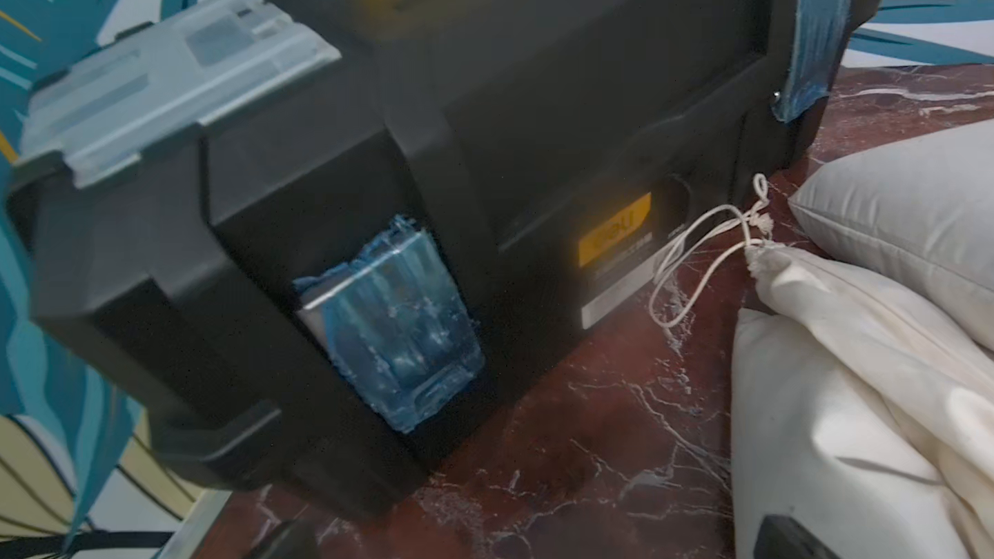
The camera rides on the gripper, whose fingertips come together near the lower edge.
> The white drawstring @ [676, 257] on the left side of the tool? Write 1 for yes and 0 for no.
0
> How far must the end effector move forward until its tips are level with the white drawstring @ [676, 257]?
Approx. 201 millimetres.
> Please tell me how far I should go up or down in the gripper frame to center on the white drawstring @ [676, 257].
Down: 34 millimetres.
